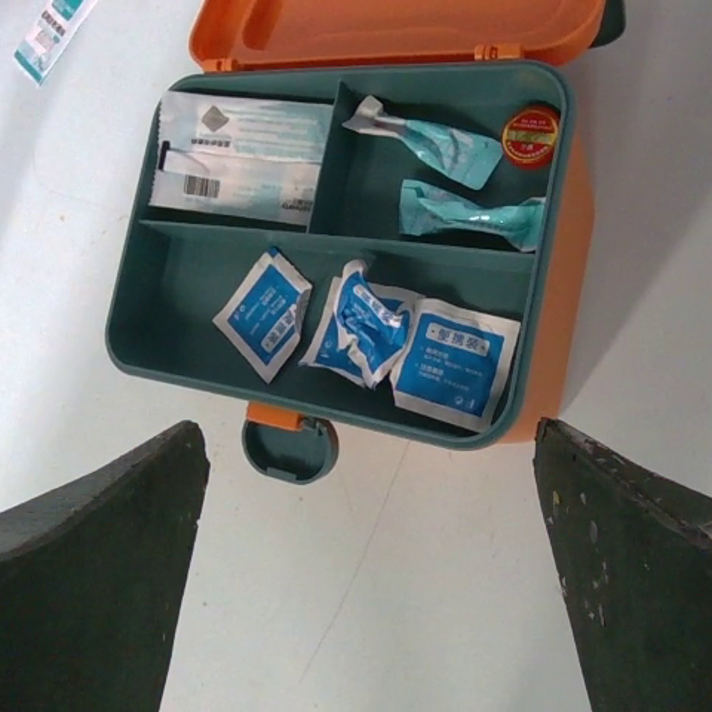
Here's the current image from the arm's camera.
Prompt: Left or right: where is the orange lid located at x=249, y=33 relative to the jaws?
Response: Left, I think.

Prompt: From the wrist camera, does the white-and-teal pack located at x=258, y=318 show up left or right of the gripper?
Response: It's left for the white-and-teal pack located at x=258, y=318.

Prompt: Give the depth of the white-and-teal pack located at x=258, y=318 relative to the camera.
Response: Approximately 32 cm.

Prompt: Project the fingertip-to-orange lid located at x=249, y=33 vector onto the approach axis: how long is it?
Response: 28 cm in the pointing direction.

